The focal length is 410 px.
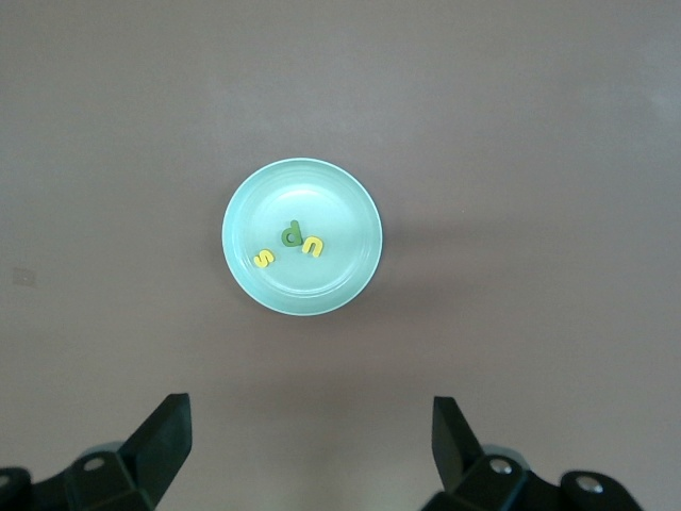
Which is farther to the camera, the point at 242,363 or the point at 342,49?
the point at 242,363

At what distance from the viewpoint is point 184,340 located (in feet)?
1.851

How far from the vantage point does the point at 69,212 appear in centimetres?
53.0

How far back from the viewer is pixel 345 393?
0.573 metres

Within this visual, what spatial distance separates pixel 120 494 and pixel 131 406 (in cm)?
57.9

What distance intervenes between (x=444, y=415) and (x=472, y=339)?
0.453 meters

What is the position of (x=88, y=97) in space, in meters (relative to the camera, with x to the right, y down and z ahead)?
(-0.313, -0.197, 0.503)

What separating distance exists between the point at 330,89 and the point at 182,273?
30.4 centimetres

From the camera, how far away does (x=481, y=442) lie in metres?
0.584

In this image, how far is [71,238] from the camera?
0.537 m

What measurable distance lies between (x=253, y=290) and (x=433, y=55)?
365 mm

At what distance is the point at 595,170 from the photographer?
51.9 centimetres

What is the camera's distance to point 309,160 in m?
0.495

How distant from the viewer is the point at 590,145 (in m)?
0.514

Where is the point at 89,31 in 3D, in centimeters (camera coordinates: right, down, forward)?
(-30.3, -27.0, 48.9)

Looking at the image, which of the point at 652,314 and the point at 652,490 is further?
the point at 652,490

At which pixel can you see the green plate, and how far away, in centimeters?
(341, 203), 52.4 centimeters

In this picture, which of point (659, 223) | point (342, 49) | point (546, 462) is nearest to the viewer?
point (342, 49)
